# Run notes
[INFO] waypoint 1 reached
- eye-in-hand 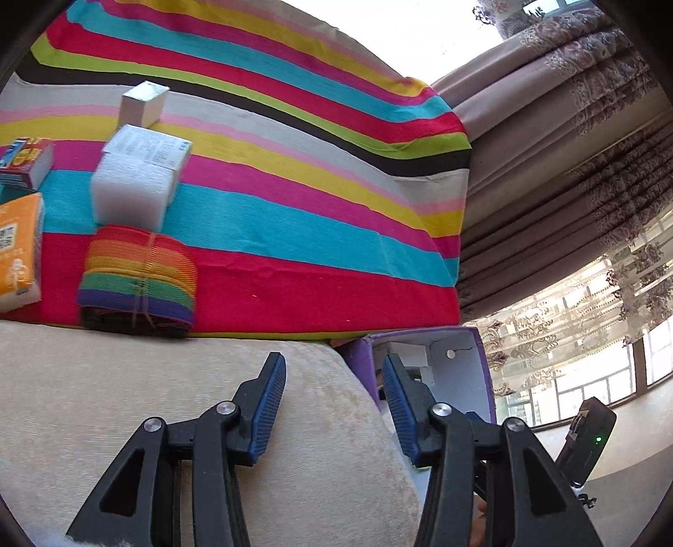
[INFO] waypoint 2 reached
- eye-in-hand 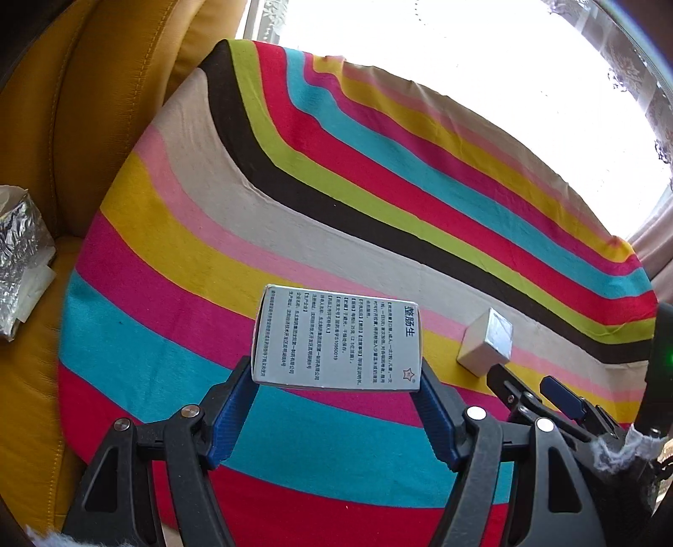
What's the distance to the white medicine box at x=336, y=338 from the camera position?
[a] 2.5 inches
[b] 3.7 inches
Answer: [b] 3.7 inches
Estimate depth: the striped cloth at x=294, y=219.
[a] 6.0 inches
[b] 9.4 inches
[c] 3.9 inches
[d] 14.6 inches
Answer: [b] 9.4 inches
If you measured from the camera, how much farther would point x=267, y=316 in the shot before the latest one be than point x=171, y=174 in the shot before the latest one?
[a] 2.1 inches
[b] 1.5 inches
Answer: [a] 2.1 inches
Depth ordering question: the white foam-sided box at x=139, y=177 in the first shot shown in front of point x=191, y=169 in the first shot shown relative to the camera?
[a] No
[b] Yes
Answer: [b] Yes
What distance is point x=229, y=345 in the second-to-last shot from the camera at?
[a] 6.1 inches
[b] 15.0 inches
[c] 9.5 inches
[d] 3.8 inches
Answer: [a] 6.1 inches
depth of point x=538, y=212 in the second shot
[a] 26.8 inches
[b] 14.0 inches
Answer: [b] 14.0 inches
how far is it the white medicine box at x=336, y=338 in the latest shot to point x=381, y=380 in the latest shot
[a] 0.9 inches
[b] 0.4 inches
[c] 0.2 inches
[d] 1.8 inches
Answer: [a] 0.9 inches
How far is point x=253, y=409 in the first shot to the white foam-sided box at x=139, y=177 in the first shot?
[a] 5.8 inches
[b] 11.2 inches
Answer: [a] 5.8 inches
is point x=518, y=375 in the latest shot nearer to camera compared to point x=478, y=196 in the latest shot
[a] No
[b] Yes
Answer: [b] Yes
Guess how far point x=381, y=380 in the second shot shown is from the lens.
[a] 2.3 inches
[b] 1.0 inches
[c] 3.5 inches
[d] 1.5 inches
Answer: [c] 3.5 inches
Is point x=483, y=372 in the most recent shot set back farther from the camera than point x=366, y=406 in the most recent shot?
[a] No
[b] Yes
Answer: [b] Yes
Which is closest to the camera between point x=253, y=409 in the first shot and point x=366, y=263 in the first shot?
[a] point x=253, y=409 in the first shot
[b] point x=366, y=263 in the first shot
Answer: [a] point x=253, y=409 in the first shot
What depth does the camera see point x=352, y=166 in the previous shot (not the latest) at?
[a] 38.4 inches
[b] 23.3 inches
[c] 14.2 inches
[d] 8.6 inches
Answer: [c] 14.2 inches
